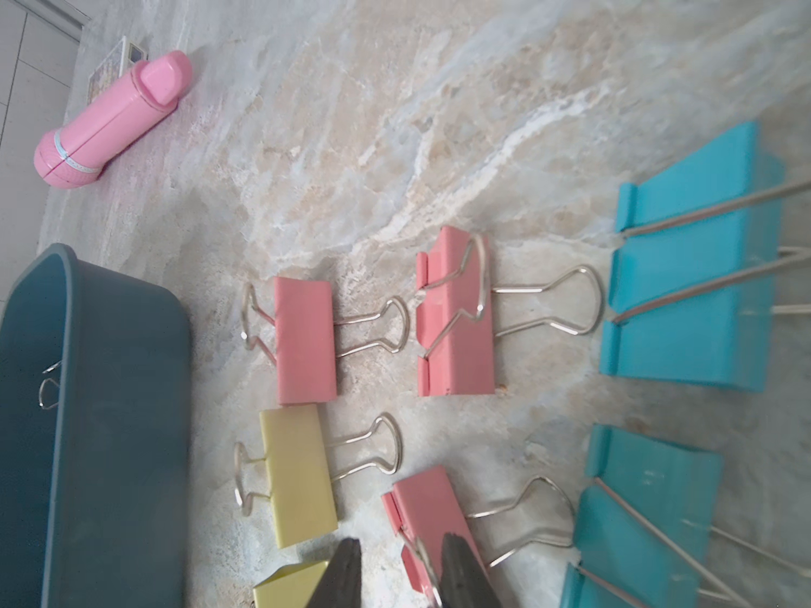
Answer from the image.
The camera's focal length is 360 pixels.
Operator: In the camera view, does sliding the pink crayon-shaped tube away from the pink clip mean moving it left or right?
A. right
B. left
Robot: B. left
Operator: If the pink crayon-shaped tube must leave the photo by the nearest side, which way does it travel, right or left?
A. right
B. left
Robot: B. left
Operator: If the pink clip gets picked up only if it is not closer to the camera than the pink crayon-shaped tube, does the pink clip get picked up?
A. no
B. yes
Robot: A. no
